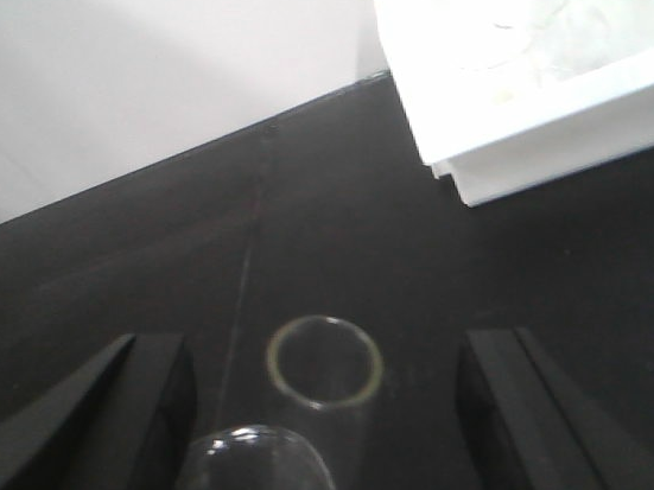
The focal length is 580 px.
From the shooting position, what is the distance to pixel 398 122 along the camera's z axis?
51.4cm

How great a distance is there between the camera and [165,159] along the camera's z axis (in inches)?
25.96

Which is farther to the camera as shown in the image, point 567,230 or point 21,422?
point 567,230

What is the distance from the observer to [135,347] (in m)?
0.10

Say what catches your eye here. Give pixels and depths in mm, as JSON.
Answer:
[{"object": "black desk", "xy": [135, 261], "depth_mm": 528}]

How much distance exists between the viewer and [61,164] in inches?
26.05

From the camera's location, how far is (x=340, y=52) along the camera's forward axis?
58.1 centimetres

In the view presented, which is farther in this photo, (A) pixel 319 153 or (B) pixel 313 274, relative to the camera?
(A) pixel 319 153

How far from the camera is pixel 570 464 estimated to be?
0.264ft

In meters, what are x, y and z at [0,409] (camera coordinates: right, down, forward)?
(-0.241, 0.122, 0.439)

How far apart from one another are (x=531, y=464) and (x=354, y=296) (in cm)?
28.4

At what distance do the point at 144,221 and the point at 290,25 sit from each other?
24.3 cm

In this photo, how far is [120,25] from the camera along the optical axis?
0.56 metres

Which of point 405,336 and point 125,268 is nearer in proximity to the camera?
point 405,336

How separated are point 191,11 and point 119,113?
0.14m

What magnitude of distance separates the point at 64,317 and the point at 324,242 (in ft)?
0.81

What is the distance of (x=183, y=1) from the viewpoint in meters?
0.55

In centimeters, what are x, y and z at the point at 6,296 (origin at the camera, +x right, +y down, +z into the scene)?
(-32.0, 5.1, 58.9)
